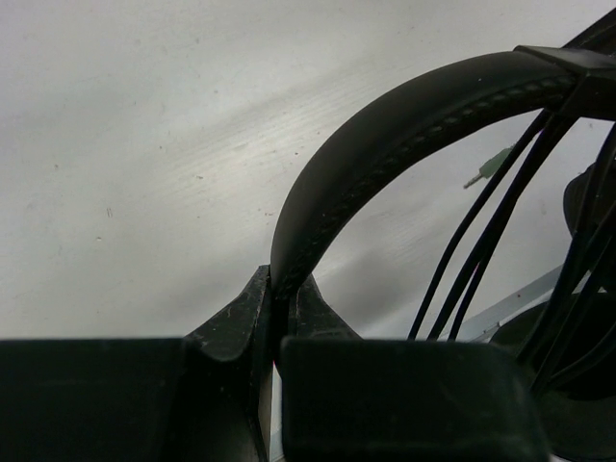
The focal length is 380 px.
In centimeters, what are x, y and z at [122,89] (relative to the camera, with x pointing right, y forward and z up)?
(-12.5, 26.3, 10.2)

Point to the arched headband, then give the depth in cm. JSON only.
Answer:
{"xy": [385, 125], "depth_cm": 9.1}

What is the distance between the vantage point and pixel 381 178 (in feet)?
0.295

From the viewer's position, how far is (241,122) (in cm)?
28.1

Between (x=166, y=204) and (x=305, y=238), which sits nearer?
(x=305, y=238)

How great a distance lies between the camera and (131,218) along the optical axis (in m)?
0.265

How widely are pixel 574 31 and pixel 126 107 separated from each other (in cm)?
39.9

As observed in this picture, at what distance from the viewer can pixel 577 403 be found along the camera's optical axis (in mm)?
161

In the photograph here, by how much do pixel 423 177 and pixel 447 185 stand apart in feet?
0.077

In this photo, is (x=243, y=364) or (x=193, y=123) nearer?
(x=243, y=364)

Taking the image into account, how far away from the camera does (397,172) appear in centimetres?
9.0

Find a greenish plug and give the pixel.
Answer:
[486,169]

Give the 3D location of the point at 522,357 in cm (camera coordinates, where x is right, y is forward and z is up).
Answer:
(9.7, 16.4, -5.4)

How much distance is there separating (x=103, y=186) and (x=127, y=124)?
0.046 metres

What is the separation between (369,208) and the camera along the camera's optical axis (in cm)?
30.4

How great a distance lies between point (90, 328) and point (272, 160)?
0.176 metres

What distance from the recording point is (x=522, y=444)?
30mm

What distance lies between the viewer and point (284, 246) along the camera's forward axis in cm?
10.7

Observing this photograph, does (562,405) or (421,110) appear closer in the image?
(421,110)
